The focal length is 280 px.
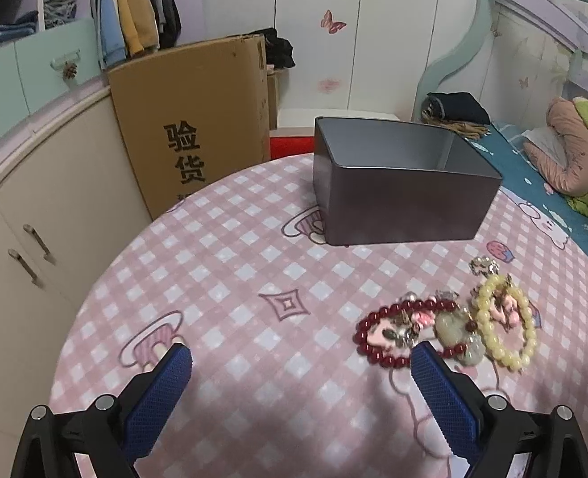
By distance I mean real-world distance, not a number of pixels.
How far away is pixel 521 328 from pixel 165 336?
10.08 inches

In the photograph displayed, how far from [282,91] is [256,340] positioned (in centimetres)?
144.5

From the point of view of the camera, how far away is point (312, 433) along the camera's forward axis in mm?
115

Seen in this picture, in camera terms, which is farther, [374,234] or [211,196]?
[211,196]

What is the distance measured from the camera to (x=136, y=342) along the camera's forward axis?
0.494 feet

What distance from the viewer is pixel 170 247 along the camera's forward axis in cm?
21.2

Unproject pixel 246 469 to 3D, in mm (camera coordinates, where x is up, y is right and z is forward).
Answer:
(-113, -26, 101)

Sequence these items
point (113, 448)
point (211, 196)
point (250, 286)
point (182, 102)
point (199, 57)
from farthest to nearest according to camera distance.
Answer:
point (182, 102)
point (199, 57)
point (211, 196)
point (250, 286)
point (113, 448)

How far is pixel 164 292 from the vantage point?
0.590 ft

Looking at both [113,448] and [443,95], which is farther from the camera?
[443,95]

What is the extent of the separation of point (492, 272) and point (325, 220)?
0.489 feet

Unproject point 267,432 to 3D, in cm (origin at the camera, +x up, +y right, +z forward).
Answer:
(-9.8, -1.4, 11.6)

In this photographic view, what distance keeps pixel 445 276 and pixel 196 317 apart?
0.595 ft

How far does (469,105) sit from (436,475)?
5.012 ft

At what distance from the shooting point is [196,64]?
1.943 feet

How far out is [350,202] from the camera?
18.1cm

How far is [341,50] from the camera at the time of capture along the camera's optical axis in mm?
1158

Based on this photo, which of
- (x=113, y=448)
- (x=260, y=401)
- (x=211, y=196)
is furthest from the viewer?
(x=211, y=196)

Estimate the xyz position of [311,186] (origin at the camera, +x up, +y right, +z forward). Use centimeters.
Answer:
(5.1, 1.7, 26.6)

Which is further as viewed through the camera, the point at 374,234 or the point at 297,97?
the point at 297,97

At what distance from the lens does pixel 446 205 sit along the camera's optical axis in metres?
0.185

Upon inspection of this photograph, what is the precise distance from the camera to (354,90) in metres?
1.312

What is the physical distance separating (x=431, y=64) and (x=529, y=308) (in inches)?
59.85
